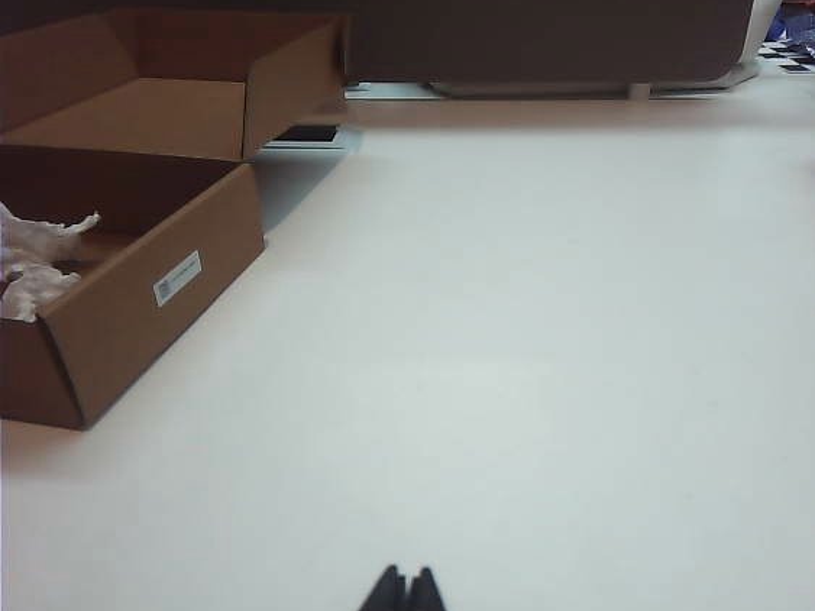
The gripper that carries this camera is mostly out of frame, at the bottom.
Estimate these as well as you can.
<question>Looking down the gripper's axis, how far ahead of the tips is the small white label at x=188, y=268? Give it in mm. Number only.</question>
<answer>266</answer>
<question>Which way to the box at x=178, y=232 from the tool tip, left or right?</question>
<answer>left</answer>
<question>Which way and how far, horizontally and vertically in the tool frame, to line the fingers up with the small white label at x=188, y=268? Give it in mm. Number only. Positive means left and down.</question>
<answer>[153, 76]</answer>
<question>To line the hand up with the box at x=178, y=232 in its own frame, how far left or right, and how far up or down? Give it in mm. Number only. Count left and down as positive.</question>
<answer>[152, 54]</answer>
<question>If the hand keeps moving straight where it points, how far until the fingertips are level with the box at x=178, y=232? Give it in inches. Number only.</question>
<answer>10.4</answer>
